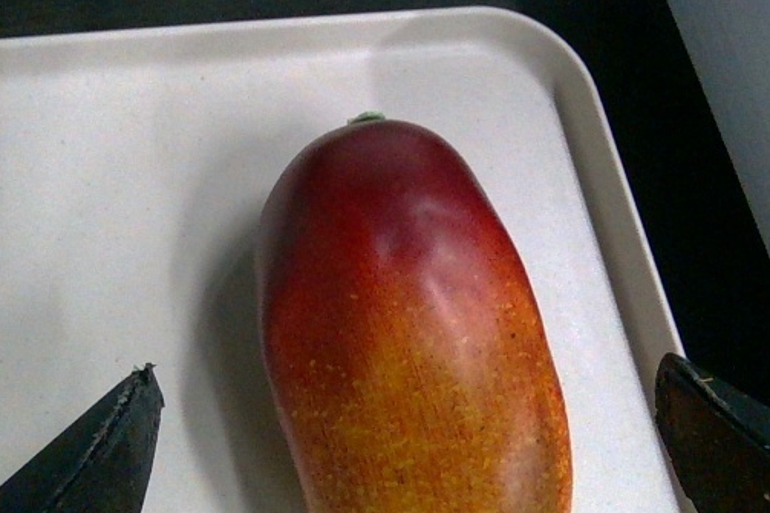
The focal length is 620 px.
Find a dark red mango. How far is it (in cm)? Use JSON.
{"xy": [412, 346], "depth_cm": 10.8}
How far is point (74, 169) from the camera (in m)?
0.171
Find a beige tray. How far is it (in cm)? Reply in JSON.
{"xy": [28, 164], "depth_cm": 17.0}
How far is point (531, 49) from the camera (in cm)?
19.3
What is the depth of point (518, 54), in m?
0.195
